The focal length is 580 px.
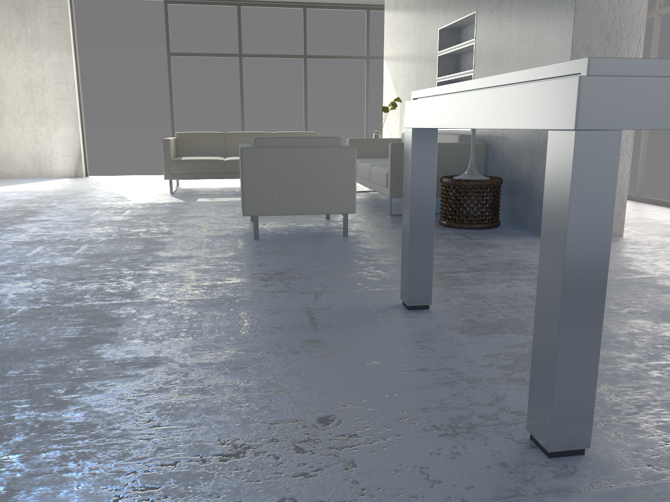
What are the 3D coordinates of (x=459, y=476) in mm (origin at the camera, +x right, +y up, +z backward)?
(263, -477, -1225)

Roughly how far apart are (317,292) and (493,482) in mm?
1464

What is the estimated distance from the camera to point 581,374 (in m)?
1.25

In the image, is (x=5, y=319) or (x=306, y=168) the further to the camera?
(x=306, y=168)

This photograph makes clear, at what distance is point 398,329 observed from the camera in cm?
211

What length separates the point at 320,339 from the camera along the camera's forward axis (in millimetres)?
2013

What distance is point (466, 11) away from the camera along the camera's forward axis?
509 centimetres

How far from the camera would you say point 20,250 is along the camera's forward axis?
3455 millimetres

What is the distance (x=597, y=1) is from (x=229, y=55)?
608 cm

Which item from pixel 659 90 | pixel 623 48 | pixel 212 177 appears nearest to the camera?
pixel 659 90

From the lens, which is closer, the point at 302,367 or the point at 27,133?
the point at 302,367

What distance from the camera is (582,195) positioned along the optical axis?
3.82 feet

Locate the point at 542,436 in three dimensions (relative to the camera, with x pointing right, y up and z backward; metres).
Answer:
(0.47, -0.42, -1.30)

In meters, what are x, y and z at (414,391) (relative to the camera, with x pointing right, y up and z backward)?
(0.22, -0.39, -1.62)

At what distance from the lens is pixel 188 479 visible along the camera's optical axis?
1217 millimetres

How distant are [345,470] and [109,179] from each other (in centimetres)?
766

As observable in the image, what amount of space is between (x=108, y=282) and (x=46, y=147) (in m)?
6.46

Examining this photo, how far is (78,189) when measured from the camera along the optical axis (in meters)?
6.82

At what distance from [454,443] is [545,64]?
10.5 ft

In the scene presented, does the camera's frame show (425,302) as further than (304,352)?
Yes

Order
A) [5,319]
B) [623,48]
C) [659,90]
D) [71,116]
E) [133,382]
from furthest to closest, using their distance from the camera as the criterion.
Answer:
[71,116]
[623,48]
[5,319]
[133,382]
[659,90]

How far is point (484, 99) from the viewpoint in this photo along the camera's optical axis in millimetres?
1538

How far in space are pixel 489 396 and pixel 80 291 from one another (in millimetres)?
1870
